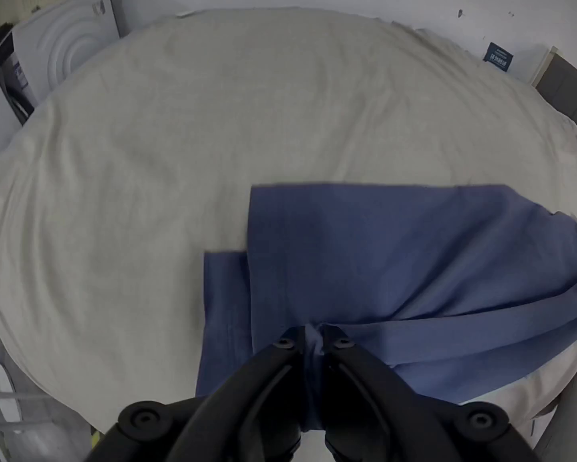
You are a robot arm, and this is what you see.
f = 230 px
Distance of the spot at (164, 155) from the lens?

180 millimetres from the camera.

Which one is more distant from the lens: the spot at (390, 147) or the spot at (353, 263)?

It's the spot at (390, 147).

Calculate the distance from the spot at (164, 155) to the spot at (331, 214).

About 155 millimetres, straight-line.

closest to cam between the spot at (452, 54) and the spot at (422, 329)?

It looks like the spot at (422, 329) is nearer.

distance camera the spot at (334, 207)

It's about 156 millimetres away.

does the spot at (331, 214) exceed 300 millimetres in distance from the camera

no

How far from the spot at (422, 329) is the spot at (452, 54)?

About 790 millimetres, straight-line.

